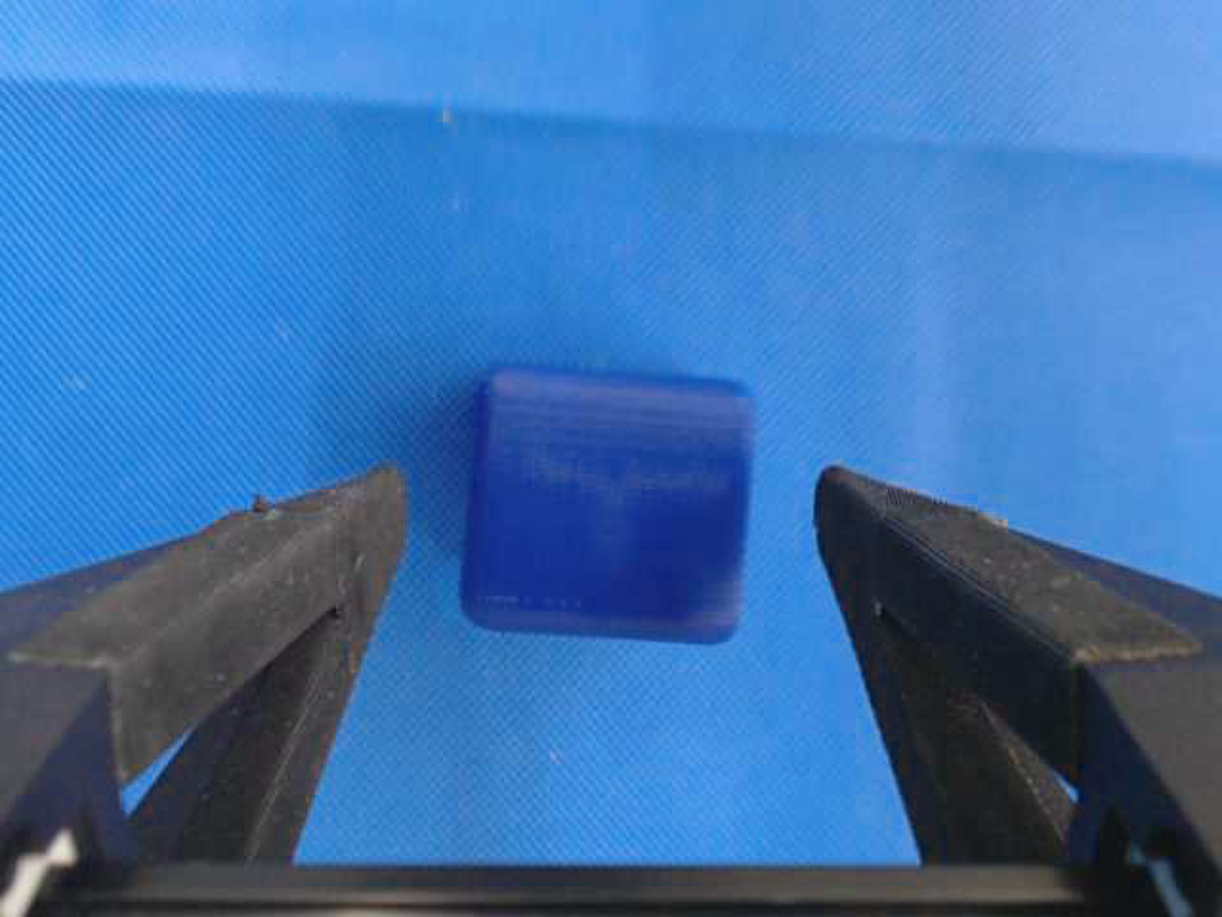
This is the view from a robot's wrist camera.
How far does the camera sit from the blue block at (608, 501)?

Close to 17 centimeters.

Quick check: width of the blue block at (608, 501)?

It's about 4 centimeters across.

